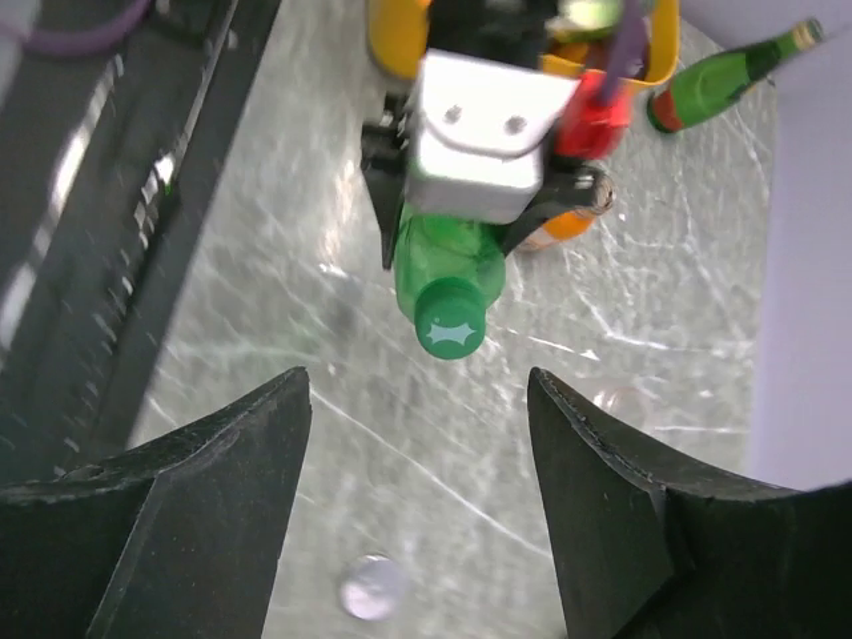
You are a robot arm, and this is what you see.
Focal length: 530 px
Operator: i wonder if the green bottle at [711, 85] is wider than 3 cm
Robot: yes
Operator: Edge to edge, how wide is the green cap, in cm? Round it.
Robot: roughly 3 cm
